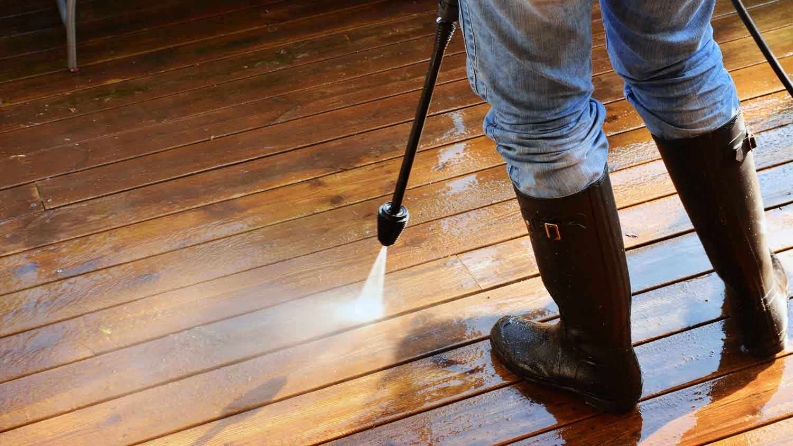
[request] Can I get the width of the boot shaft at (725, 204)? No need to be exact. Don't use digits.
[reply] twelve centimetres
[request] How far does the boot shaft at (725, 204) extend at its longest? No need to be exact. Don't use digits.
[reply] twenty-eight centimetres
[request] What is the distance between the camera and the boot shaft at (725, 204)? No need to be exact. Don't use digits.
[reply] one hundred ninety-seven centimetres
